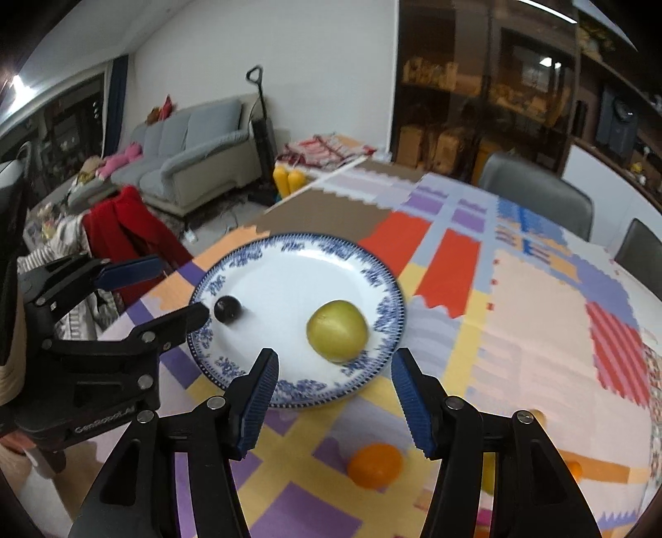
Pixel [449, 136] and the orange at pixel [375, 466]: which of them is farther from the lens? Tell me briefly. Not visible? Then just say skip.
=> The farther one is pixel [449, 136].
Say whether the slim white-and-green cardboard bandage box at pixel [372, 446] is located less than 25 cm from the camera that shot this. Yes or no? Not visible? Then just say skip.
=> skip
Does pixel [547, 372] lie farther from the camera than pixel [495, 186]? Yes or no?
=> no
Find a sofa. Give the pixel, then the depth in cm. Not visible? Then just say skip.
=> [195, 149], 135.8 cm
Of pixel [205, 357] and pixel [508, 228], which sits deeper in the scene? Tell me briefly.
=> Pixel [508, 228] is further away.
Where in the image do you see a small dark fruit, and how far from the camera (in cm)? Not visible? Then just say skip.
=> [228, 308], 22.3 cm
